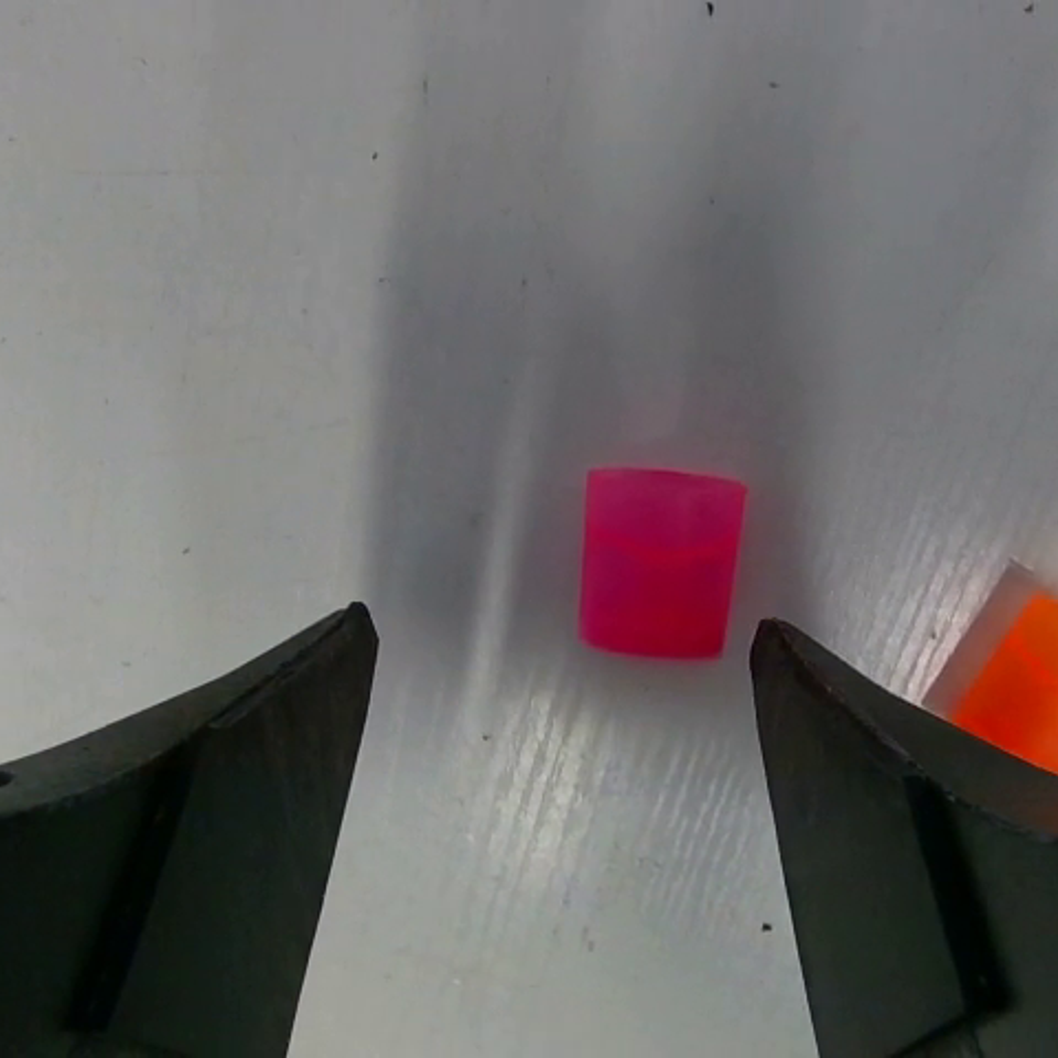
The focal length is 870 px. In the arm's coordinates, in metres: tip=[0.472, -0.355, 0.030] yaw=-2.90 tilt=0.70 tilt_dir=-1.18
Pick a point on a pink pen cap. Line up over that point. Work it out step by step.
Pink pen cap: at (660, 527)
Where the gripper would land: (573, 617)
Offset right in the picture ≈ 0.016 m
Offset up in the picture ≈ 0.019 m
Picture right, in the arm's axes = (cos(yaw), sin(yaw)) = (cos(-2.90), sin(-2.90)) = (-0.971, -0.239)
Picture up, in the arm's axes = (-sin(yaw), cos(yaw)) = (0.239, -0.971)
Move = offset right × picture right + offset up × picture up = 0.016 × (-0.971, -0.239) + 0.019 × (0.239, -0.971) = (-0.011, -0.022) m
Target = tip + move = (0.472, -0.355) + (-0.011, -0.022) = (0.461, -0.377) m
Distance to move = √((-0.011)² + (-0.022)²) = 0.025 m
Lined up already (within 0.02 m)? 0.025 ≥ 0.02, so no
